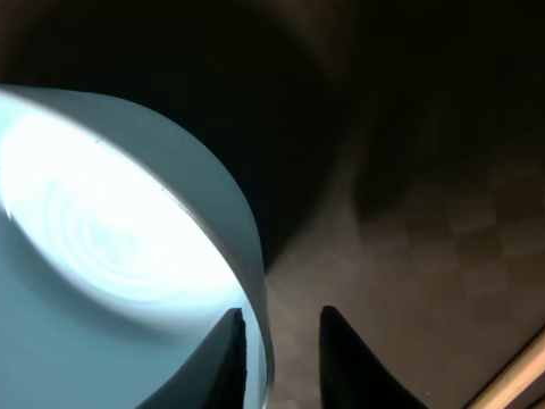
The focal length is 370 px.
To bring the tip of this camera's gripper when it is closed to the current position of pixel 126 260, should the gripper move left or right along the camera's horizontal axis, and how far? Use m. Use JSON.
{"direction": "left", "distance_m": 0.050}

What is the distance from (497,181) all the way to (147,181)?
0.101 m

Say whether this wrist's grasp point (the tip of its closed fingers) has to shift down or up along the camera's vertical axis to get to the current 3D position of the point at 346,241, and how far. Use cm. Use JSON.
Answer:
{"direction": "up", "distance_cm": 2.3}

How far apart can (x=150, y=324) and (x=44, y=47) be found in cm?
9.6

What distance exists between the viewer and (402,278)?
12.0cm

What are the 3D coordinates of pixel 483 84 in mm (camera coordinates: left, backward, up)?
(-53, -92, 30)

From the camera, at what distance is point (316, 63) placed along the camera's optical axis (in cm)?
9.5

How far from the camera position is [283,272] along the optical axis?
0.415 feet

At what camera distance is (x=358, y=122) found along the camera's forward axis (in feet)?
0.329

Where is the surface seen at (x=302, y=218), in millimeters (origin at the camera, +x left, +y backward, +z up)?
(-9, -116, -4)

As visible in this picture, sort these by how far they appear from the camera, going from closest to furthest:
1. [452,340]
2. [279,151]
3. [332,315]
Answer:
[332,315] < [279,151] < [452,340]

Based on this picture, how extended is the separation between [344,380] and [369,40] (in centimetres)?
7.7

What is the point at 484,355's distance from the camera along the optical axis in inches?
5.08

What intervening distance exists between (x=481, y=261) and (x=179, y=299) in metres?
0.100

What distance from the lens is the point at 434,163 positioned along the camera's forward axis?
0.335 feet

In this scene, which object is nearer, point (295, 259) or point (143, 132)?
point (143, 132)

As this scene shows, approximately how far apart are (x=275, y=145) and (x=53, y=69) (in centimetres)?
6.8

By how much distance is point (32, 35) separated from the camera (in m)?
0.103

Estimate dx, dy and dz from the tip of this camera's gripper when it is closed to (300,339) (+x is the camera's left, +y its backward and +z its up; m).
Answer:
(-0.010, -0.044, -0.016)

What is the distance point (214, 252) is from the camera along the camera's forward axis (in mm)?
118

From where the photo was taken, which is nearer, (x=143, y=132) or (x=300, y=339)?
(x=143, y=132)

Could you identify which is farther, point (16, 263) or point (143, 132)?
point (16, 263)

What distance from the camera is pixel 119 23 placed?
9.8 cm

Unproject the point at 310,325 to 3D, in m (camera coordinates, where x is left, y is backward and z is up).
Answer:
(-0.014, -0.135, -0.044)

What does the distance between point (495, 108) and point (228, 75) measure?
7.0cm

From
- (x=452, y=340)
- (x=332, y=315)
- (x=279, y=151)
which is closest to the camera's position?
(x=332, y=315)

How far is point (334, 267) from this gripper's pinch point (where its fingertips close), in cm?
3.7
